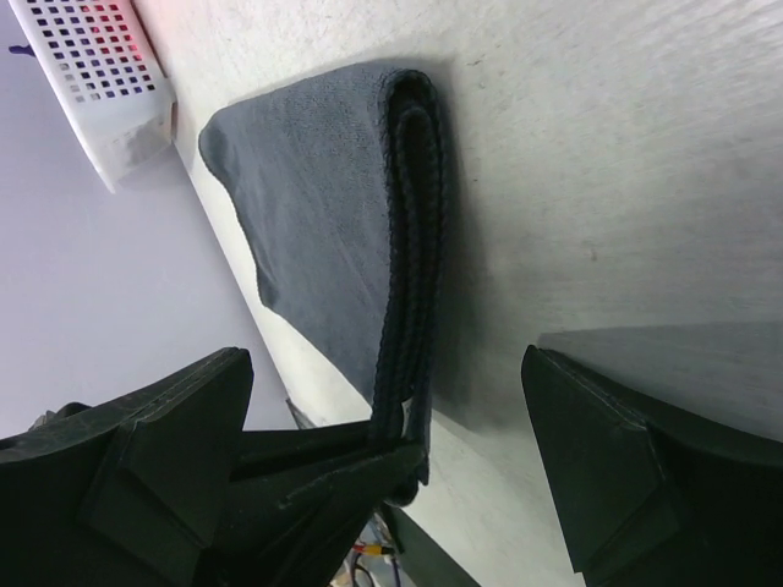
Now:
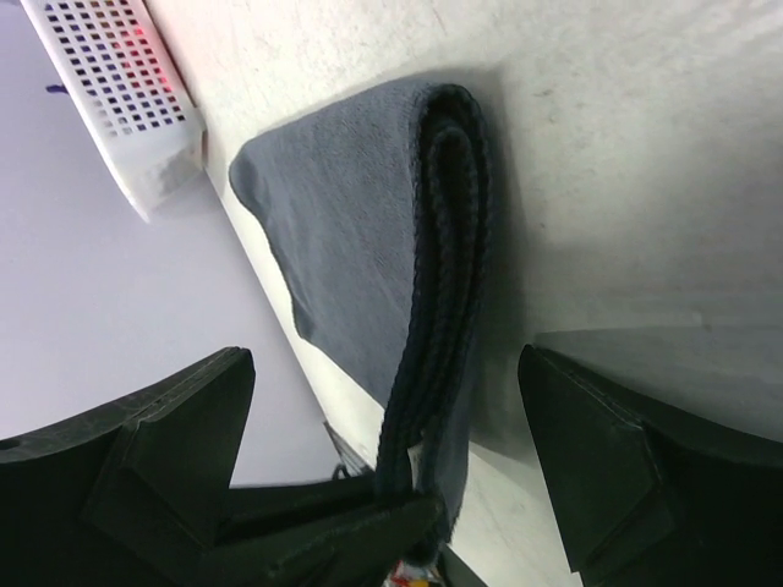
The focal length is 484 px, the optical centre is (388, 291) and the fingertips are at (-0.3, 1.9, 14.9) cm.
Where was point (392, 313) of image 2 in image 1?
[351, 278]
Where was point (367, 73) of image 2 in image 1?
[332, 45]
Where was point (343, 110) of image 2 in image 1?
[313, 87]
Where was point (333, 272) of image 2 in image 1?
[298, 240]
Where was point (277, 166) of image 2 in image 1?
[247, 136]
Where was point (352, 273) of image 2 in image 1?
[316, 241]
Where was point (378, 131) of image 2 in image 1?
[345, 108]
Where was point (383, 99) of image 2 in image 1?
[351, 79]
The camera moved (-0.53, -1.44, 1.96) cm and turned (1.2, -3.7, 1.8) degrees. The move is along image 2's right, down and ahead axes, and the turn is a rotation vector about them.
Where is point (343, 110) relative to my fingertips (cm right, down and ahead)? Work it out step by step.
Match in image 1: (313, 87)
Lens distortion: small
Without the rotation = (313, 87) rotated by (-1.2, 3.7, -1.8) degrees = (339, 102)
Shift in y = 102 - 110 = -8 px, too small to triangulate
Depth: about 17.2 cm
Right of the camera = (x - centre x) * depth / focal length = (343 - 388) * 17.2 / 484 = -1.6 cm
Down from the camera = (y - centre y) * depth / focal length = (110 - 291) * 17.2 / 484 = -6.4 cm
From the fingertips = (right, down, depth) - fingertips = (-1.6, -6.4, 17.2) - (-0.3, 1.9, 14.9) = (-1.3, -8.3, 2.3) cm
Between the fingers? no
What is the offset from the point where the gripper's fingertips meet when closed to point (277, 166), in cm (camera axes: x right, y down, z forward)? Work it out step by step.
Match in image 1: (247, 136)
Lens distortion: small, but there's too little parallax to triangulate reliably
Depth: about 25.8 cm
Right of the camera = (x - centre x) * depth / focal length = (277 - 388) * 25.8 / 484 = -5.9 cm
Down from the camera = (y - centre y) * depth / focal length = (166 - 291) * 25.8 / 484 = -6.7 cm
From the fingertips = (right, down, depth) - fingertips = (-5.9, -6.7, 25.8) - (-0.3, 1.9, 14.9) = (-5.6, -8.6, 10.9) cm
Between the fingers? no
